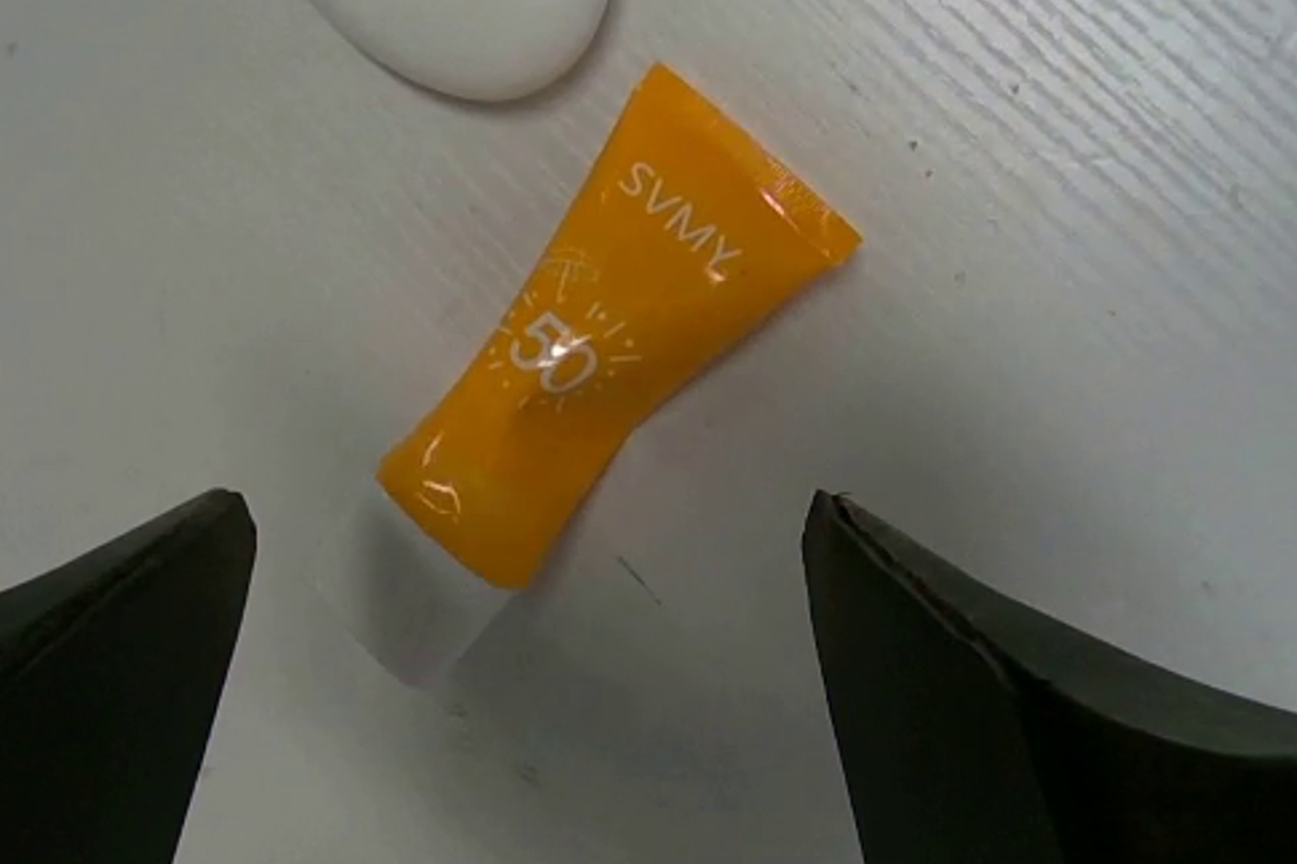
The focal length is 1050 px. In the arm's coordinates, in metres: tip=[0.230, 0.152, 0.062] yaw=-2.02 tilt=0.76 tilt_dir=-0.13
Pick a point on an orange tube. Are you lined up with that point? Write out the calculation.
Orange tube: at (691, 236)
Spot straight below the gripper: (604, 453)
Offset right in the image ~ 0.016 m
Offset up in the image ~ 0.039 m
Image right, in the arm's axes = (cos(yaw), sin(yaw)) = (cos(-2.02), sin(-2.02)) = (-0.434, -0.901)
Image up, in the arm's axes = (-sin(yaw), cos(yaw)) = (0.901, -0.434)
Move = offset right * image right + offset up * image up = 0.016 * (-0.434, -0.901) + 0.039 * (0.901, -0.434) = (0.028, -0.031) m
Goal = tip + move = (0.230, 0.152) + (0.028, -0.031) = (0.258, 0.121) m
Distance to move = sqrt(0.028**2 + (-0.031)**2) = 0.042 m
Lined up (within 0.02 m)? 0.042 >= 0.02, so no
